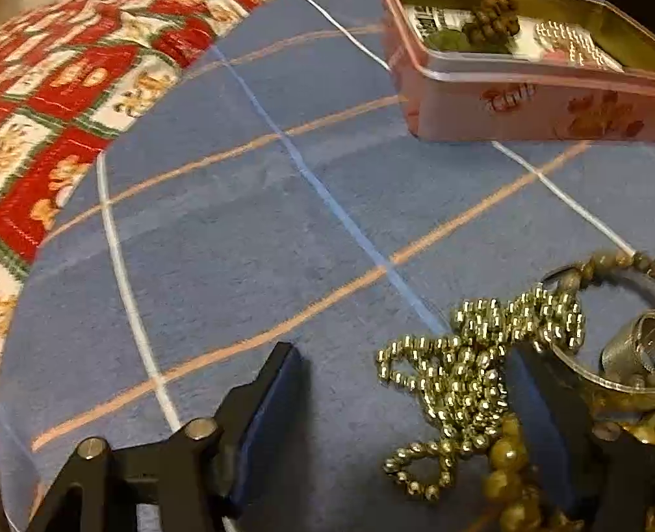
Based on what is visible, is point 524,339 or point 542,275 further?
point 542,275

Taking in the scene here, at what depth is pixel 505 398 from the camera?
0.107m

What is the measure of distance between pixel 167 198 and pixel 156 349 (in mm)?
70

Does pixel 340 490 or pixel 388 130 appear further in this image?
pixel 388 130

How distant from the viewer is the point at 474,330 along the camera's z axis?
12.0 cm

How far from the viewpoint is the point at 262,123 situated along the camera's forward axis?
0.639 feet

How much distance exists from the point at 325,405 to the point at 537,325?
0.235ft

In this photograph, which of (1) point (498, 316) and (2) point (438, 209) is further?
(2) point (438, 209)

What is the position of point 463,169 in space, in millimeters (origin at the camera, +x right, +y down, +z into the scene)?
(62, -45, 172)

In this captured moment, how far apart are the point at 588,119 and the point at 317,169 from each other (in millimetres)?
146

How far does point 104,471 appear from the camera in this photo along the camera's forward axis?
0.213 ft

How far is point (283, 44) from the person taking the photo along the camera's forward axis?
24.2 cm

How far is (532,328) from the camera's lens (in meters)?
0.113

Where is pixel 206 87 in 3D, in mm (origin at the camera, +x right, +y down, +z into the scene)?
(-76, -105, 217)

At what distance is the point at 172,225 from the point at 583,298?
0.165m

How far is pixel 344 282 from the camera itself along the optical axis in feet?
0.466

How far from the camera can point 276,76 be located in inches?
8.65

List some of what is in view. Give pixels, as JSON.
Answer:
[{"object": "small-beaded gold chain", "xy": [462, 371]}, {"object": "silver bangle", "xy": [624, 376]}]
